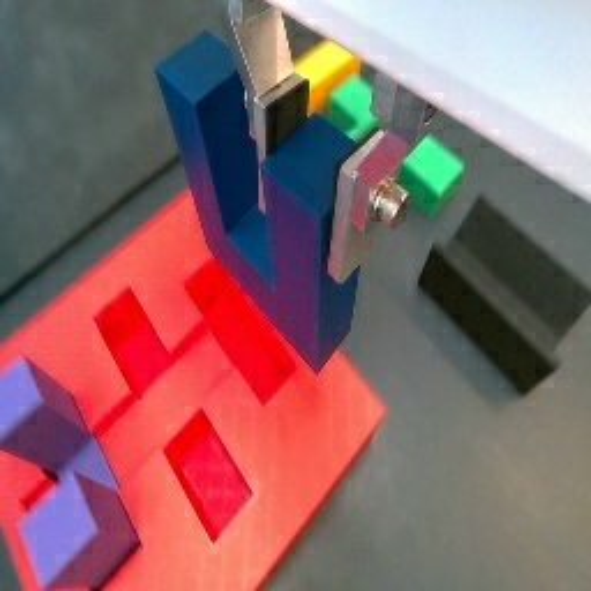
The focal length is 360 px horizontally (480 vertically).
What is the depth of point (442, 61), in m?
0.068
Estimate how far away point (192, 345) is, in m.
0.292
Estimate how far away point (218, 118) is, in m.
0.169
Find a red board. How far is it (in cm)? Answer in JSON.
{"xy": [213, 402], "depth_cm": 26.4}
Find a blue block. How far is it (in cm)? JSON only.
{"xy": [81, 534], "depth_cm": 18.3}
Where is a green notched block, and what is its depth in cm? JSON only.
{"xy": [432, 174], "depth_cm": 37.6}
